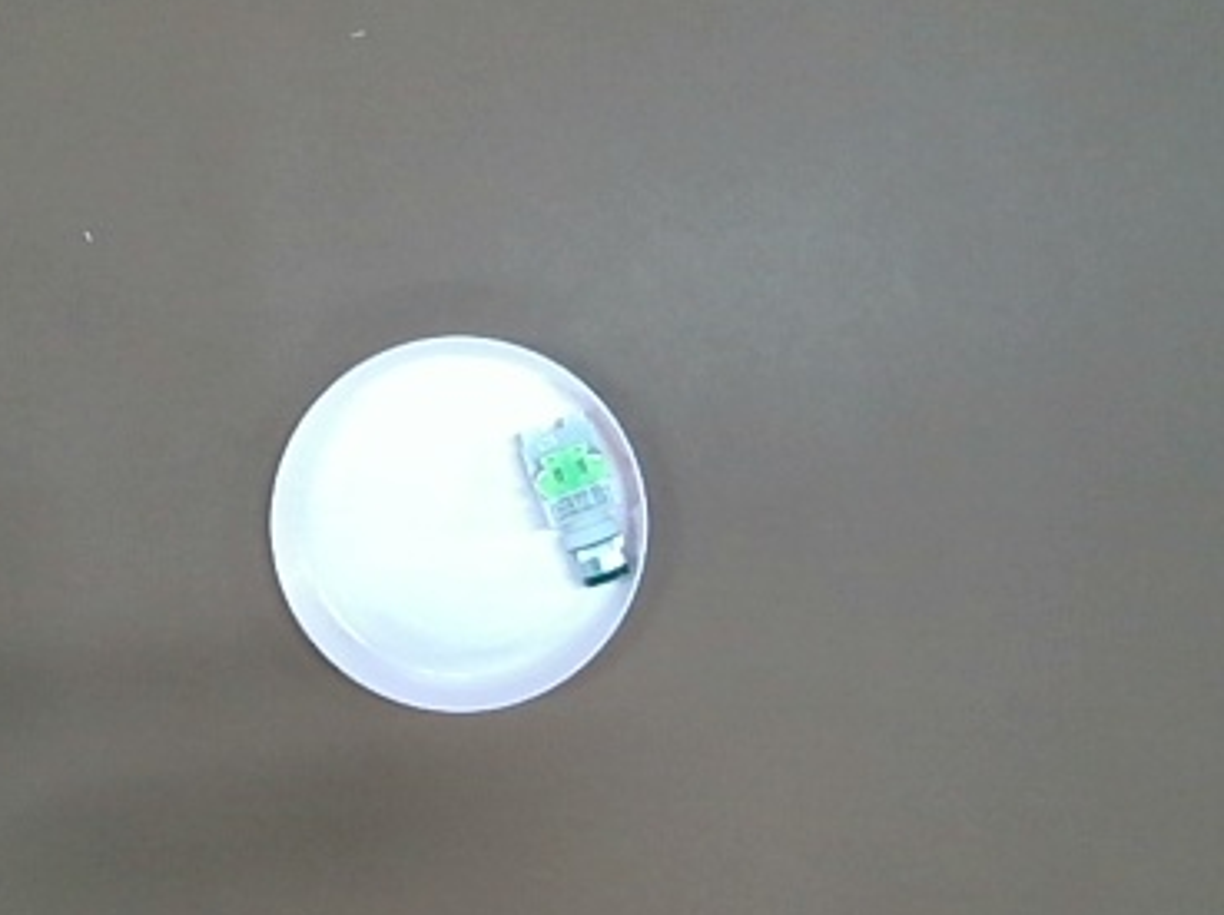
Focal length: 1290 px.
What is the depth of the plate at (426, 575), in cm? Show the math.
Real span: about 18.5 cm
Opposite edges: (326, 658), (591, 393)
Span in pixels = sqrt((591 - 326)^2 + (658 - 393)^2) = 375 px
Depth = focal length * real span / span in pixels = 1290 * 18.5 / 375 = 63.6 cm
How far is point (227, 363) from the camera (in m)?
0.644
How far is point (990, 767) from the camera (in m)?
0.652
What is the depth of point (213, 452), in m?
0.647
